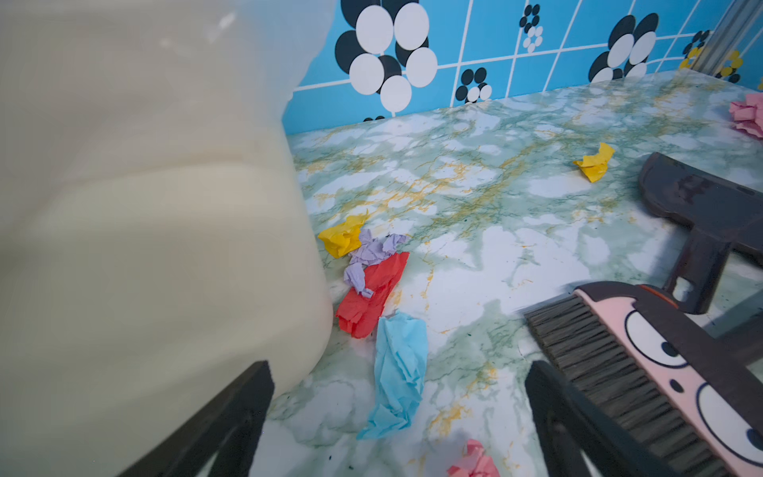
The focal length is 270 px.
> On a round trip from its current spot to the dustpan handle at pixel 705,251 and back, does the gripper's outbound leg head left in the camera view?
no
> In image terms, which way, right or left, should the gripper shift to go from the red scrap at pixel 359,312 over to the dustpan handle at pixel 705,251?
right
